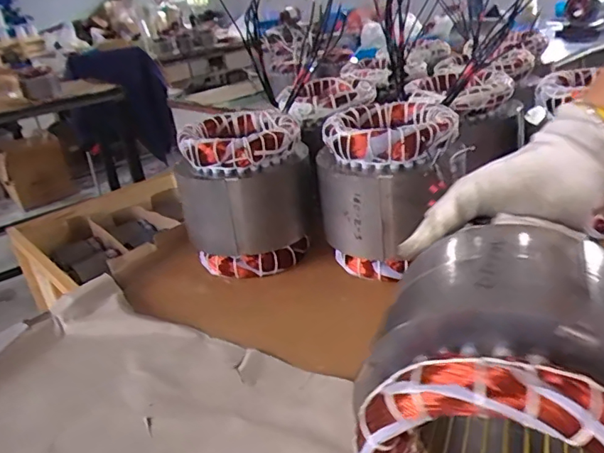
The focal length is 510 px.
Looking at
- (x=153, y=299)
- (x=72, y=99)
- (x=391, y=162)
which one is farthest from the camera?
(x=72, y=99)

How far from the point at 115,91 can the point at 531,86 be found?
214.2cm

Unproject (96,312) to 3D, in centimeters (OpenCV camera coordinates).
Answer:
(-21.3, 8.9, 53.2)

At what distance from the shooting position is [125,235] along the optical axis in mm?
1832

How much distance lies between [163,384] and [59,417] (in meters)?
0.08

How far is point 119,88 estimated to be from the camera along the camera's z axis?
8.160 feet

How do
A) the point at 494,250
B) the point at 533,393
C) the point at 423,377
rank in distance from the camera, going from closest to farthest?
the point at 533,393 → the point at 423,377 → the point at 494,250

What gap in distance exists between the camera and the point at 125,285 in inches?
23.07

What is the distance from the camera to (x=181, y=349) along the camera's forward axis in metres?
0.47

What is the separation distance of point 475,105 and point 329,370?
1.100 ft

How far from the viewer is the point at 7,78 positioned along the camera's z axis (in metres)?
2.42

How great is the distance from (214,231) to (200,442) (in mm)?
274

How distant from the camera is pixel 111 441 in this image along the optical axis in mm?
387

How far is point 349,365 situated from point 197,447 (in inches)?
7.37

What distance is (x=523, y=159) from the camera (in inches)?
12.54

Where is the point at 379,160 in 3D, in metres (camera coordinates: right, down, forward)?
(0.073, -0.063, 0.485)

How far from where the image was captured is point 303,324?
539 millimetres

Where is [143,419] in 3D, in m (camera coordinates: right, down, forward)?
(-0.124, 0.151, 0.400)

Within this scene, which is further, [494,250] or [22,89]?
[22,89]

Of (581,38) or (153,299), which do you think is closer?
(153,299)

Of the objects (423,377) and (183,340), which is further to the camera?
(183,340)

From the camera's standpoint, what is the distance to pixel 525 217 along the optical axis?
31.5 centimetres

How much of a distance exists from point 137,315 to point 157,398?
0.434 feet
